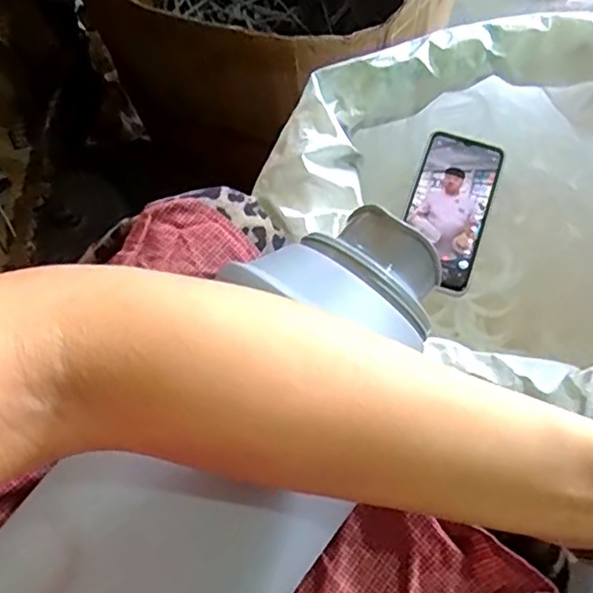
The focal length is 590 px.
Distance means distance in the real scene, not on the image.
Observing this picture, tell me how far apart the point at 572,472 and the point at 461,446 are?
5.3cm

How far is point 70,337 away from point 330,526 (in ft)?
0.688

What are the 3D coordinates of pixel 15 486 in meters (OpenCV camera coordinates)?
(-0.177, 0.119, 0.374)

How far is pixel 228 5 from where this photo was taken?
104.6 centimetres

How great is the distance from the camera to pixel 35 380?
189mm

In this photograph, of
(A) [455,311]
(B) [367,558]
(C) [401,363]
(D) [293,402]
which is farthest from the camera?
(A) [455,311]

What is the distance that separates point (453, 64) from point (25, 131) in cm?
71.1

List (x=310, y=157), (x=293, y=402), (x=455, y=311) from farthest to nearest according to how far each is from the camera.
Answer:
(x=455, y=311)
(x=310, y=157)
(x=293, y=402)

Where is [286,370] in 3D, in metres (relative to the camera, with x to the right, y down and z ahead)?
(-0.003, 0.026, 0.210)

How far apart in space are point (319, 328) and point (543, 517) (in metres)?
0.130

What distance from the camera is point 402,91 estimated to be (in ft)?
1.640

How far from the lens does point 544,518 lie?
0.253 meters

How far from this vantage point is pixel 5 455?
0.624ft

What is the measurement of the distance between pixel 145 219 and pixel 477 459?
0.283m

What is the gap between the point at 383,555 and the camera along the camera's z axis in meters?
0.357

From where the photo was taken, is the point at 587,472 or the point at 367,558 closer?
the point at 587,472

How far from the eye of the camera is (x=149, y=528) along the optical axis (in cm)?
28.6

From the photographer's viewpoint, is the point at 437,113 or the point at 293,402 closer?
the point at 293,402

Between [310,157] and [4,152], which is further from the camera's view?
[4,152]

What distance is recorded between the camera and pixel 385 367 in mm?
226

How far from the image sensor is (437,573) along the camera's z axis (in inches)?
13.64

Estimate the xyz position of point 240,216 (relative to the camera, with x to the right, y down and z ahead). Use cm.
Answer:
(-4.1, -5.9, 43.3)

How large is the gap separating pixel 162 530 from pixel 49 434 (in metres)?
0.111
